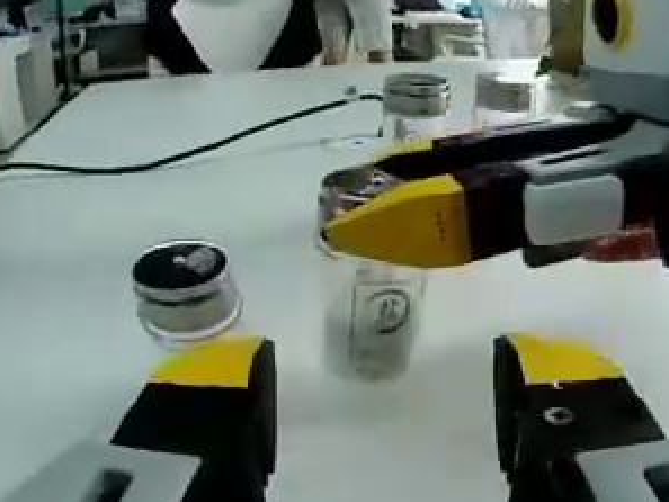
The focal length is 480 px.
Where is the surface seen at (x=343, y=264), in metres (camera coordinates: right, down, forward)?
(0.003, 0.005, 0.178)

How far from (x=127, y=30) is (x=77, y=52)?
2.019 feet

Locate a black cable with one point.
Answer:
[183,156]

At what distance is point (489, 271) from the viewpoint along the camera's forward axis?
0.337m

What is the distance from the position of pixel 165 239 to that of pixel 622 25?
35.9 cm

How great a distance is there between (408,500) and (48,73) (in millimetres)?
4272

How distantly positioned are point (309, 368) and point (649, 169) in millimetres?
200

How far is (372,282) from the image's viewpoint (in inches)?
6.99

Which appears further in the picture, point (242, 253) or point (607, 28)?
point (242, 253)

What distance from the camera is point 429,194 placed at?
0.468 ft

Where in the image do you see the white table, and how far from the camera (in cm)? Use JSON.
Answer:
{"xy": [59, 251], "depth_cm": 36.2}

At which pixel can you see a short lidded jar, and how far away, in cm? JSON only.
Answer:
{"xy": [185, 289], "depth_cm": 18.0}

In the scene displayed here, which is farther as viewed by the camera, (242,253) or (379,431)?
(242,253)

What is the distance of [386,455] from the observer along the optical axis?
21.0 centimetres

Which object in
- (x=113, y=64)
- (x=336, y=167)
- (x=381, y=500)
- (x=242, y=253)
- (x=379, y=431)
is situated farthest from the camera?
(x=113, y=64)

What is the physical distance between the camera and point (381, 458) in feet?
0.685

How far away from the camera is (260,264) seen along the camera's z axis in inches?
14.02

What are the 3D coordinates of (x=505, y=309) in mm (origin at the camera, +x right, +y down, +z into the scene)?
(110, 42, 298)

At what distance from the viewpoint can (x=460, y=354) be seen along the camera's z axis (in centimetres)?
26.6

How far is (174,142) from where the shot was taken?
0.596 meters
